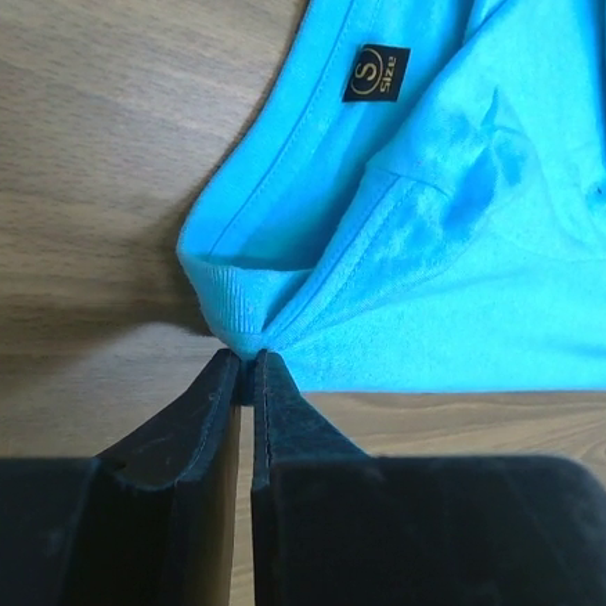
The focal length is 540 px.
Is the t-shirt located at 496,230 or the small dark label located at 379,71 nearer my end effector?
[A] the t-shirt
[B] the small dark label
[B] the small dark label
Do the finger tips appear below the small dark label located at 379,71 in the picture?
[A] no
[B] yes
[B] yes
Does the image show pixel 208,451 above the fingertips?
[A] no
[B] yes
[A] no
